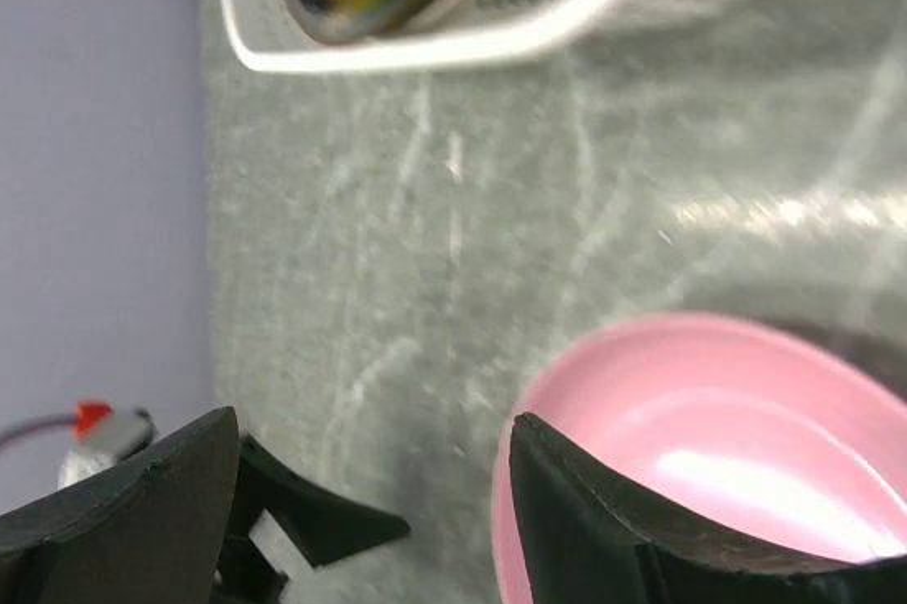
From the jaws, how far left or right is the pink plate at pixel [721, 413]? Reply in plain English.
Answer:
For the fingers to line up with the pink plate at pixel [721, 413], the hand should shift 120 mm to the right.
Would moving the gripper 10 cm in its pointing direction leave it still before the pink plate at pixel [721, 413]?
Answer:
Nope
